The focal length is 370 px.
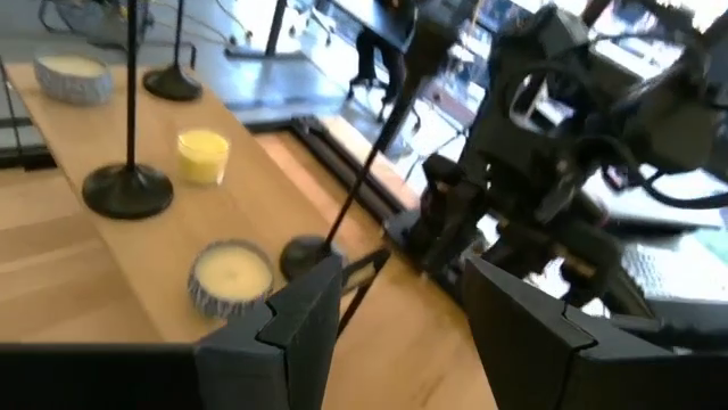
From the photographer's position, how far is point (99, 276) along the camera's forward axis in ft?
1.353

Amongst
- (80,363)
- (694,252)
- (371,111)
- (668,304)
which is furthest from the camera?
(371,111)

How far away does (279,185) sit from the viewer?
421mm

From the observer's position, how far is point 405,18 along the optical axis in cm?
233.1

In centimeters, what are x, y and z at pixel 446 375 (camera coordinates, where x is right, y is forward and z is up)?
(10.8, 50.2, -22.8)

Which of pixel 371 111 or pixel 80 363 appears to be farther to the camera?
pixel 371 111

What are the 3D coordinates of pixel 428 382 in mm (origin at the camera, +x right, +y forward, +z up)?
(80, 484, -229)

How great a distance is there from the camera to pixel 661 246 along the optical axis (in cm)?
91.0

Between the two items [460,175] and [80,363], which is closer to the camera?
[80,363]

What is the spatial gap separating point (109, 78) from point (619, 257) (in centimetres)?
51.7

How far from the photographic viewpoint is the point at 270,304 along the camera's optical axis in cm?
7.3

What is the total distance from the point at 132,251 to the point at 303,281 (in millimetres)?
269

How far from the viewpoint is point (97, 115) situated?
0.382m

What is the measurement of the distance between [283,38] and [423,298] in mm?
3376

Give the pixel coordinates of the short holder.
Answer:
[362, 180]

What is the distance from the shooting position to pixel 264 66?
9.359 ft

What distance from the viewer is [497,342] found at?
83 mm

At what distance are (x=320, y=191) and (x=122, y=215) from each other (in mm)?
391
